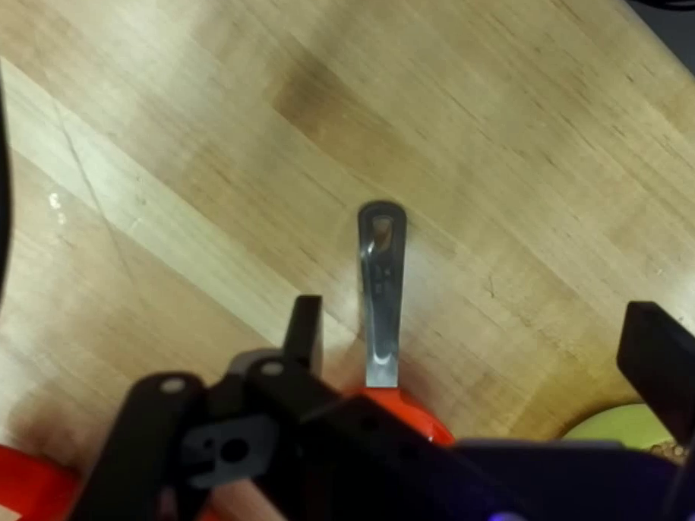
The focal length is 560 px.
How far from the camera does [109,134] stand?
22.7 cm

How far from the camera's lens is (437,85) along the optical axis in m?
0.226

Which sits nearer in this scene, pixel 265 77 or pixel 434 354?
pixel 265 77

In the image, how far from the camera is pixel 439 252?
0.242 meters

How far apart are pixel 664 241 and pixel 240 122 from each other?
0.192 meters

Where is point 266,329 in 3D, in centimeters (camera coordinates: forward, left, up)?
(24.7, 3.6, -3.0)

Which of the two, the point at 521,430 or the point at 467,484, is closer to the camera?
the point at 467,484

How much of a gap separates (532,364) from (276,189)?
0.464 feet

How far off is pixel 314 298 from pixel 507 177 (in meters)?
0.124

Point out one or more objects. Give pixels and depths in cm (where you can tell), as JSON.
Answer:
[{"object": "table", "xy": [495, 178], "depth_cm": 23.6}, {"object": "cup", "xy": [412, 412]}]

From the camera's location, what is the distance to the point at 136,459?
3.51 inches

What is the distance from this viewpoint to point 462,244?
0.242 m

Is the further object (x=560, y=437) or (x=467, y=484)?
(x=560, y=437)

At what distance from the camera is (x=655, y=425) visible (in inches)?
9.02

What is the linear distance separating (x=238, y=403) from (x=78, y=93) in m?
0.167

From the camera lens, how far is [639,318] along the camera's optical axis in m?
0.147

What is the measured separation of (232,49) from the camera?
221mm

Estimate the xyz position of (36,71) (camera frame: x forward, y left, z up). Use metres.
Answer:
(0.220, 0.119, 0.073)
